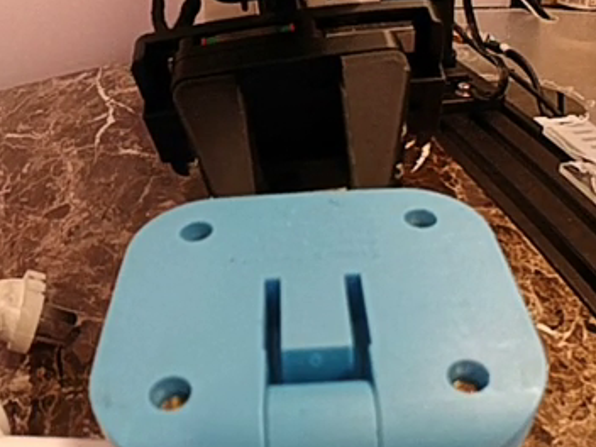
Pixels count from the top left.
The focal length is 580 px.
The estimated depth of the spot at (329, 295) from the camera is 8.6 cm.
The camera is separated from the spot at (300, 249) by 9.5 cm.
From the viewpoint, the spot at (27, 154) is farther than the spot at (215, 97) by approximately 23.3 cm.
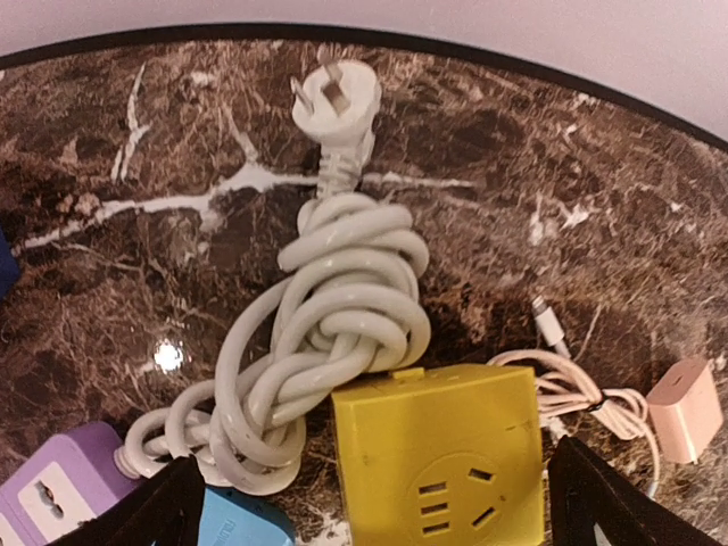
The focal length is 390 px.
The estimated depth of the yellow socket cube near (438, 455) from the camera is 9.4 cm.
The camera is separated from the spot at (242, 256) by 15.9 cm.
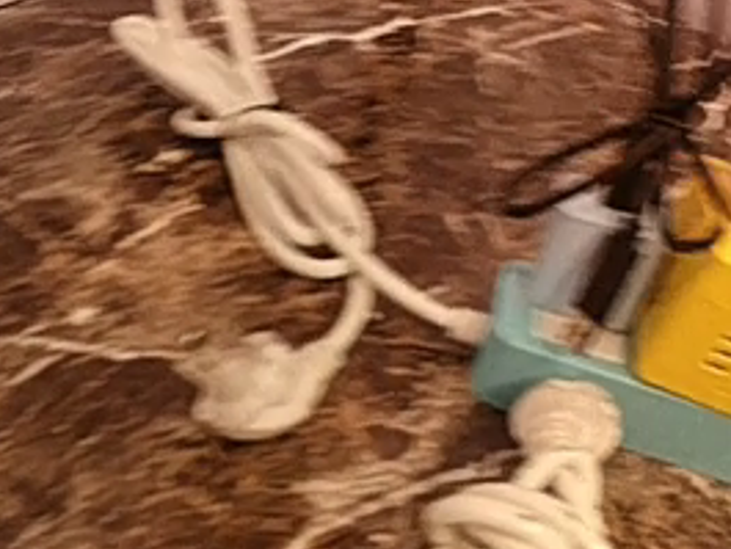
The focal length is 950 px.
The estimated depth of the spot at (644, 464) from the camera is 33.4 cm.
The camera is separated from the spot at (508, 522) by 24.5 cm.
